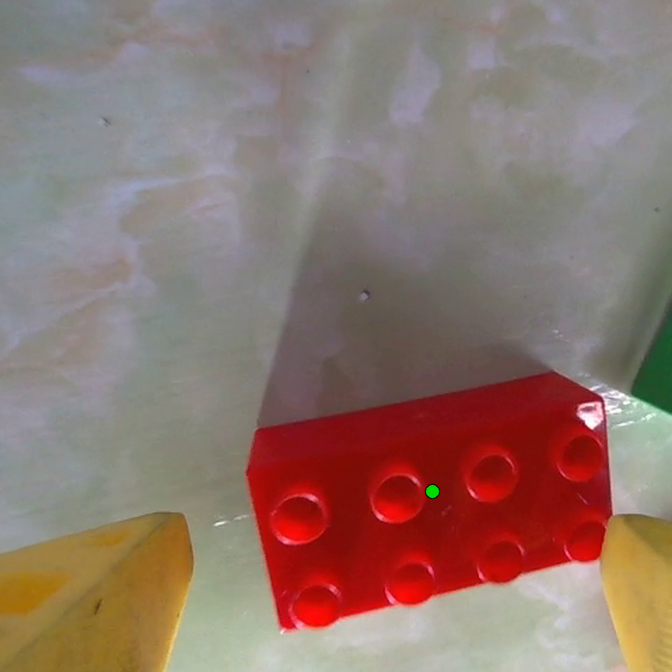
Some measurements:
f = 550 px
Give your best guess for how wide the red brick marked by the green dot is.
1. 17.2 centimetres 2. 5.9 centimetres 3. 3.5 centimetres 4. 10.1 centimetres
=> 3
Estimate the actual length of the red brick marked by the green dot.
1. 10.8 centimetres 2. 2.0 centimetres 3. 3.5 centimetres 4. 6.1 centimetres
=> 4
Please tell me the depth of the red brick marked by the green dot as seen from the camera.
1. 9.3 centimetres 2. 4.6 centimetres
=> 1
